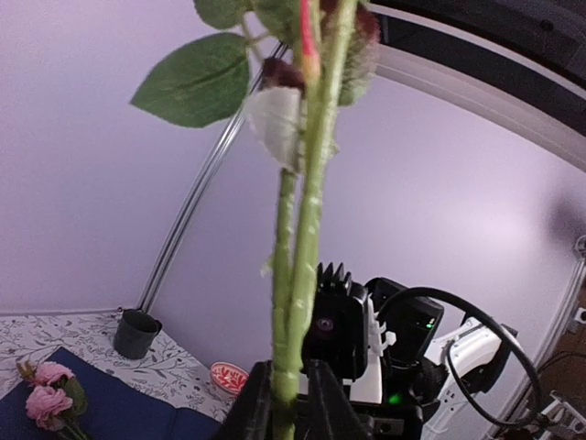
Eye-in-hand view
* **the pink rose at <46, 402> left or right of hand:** Left
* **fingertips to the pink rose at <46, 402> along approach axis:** 8.4 cm
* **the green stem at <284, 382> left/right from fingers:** Left 0.2 cm
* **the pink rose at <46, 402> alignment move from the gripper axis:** Left 34.0 cm; down 27.1 cm
